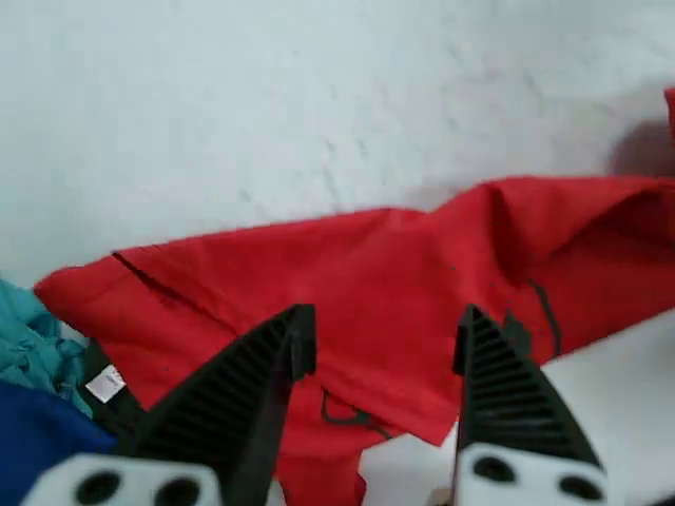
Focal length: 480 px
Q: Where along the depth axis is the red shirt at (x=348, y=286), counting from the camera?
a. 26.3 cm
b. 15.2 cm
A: a. 26.3 cm
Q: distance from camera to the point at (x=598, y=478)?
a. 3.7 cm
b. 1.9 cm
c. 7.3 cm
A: c. 7.3 cm
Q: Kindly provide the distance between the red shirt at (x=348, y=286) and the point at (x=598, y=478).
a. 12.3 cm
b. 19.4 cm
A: b. 19.4 cm
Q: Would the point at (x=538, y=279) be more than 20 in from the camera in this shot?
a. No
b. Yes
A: a. No
